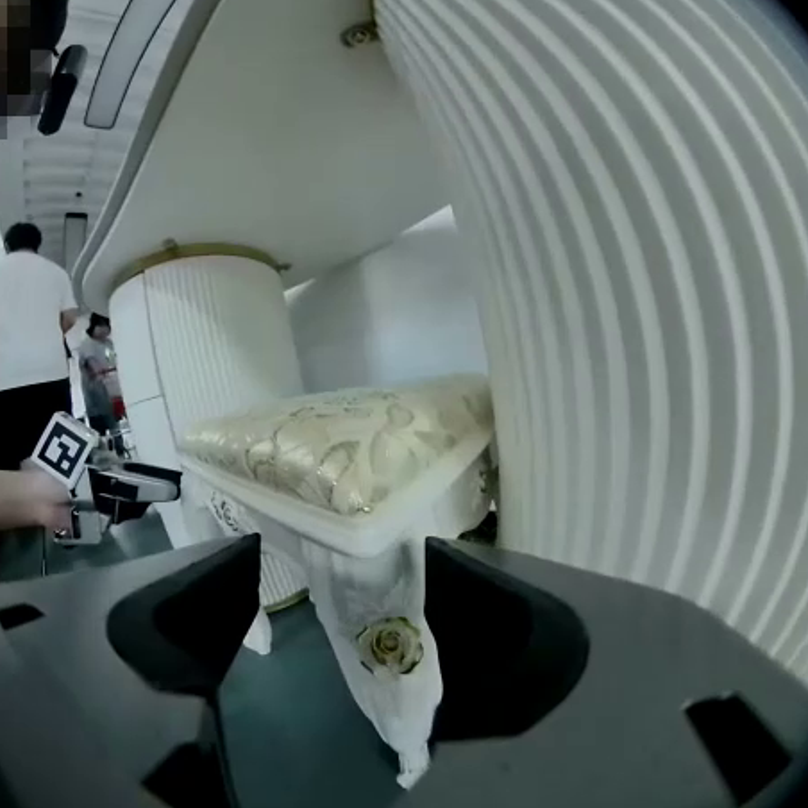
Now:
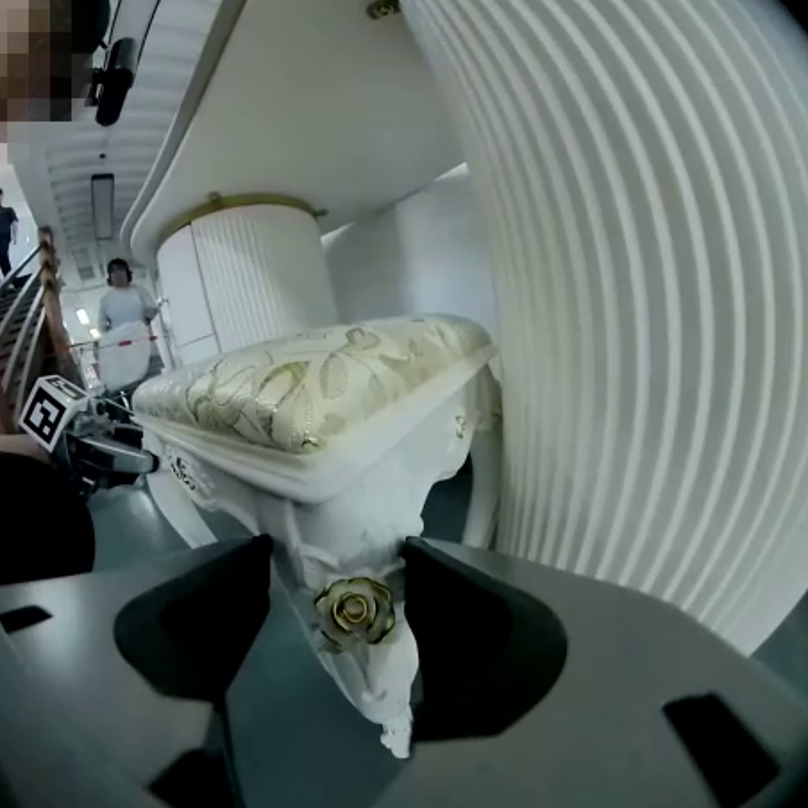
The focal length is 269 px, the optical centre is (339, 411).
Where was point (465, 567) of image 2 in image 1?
on the gripper
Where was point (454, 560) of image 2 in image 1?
on the gripper
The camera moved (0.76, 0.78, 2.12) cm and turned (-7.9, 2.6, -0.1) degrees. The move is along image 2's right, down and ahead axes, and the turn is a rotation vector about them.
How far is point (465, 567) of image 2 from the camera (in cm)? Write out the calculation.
In image 1: it moves with the camera, so can't triangulate
Depth by eye ~ 6.4 cm
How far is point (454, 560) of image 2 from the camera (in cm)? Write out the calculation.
In image 1: it moves with the camera, so can't triangulate
Depth by eye ~ 6.9 cm
